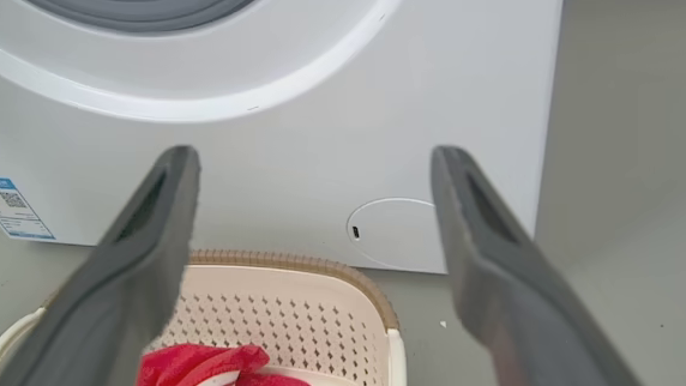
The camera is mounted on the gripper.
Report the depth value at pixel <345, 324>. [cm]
51.5

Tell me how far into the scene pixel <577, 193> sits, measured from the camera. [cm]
70.0

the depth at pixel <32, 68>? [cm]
50.7

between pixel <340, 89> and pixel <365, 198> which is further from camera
pixel <365, 198>

